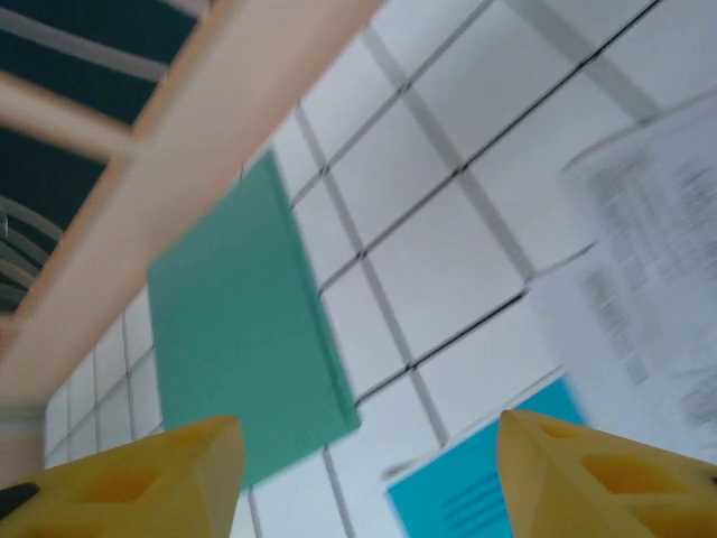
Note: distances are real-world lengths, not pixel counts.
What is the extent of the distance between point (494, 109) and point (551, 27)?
2.38 inches

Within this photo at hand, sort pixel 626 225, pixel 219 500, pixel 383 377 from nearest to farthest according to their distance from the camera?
pixel 219 500 → pixel 626 225 → pixel 383 377

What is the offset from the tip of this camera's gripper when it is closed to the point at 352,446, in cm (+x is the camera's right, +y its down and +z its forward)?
(-0.6, 9.1, 22.8)

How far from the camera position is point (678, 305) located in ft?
0.697

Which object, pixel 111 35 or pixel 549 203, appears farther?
pixel 111 35

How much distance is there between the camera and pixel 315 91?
1.442 feet

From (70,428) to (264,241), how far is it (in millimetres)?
506

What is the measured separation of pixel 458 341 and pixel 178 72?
348mm

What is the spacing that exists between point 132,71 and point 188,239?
203 millimetres

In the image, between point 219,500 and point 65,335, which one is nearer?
point 219,500

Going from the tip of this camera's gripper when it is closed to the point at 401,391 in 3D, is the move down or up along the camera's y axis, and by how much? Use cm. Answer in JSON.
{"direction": "down", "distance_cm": 4.6}

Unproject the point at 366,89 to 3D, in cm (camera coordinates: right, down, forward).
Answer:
(0.8, -16.4, 39.1)

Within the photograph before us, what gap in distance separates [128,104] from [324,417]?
34.1 centimetres

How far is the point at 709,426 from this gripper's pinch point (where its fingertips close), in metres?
0.189

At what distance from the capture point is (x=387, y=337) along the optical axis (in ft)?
1.054

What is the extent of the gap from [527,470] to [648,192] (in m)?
0.211

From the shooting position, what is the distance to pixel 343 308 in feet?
1.166

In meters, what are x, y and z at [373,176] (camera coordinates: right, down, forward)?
(0.013, -0.080, 0.364)

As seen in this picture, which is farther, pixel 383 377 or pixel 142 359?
pixel 142 359

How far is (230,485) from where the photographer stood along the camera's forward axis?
0.284ft

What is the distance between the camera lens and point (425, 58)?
13.87 inches

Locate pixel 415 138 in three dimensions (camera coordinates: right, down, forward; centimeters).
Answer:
(4.4, -10.5, 34.2)

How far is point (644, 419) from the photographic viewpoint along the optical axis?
212 mm

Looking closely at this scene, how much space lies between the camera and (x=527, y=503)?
0.256 feet

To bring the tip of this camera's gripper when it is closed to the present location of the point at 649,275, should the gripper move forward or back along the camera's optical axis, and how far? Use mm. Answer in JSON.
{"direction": "forward", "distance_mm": 130}

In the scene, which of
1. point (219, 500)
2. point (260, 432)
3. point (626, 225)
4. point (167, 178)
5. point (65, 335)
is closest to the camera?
point (219, 500)

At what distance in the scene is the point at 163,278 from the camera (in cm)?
55.1
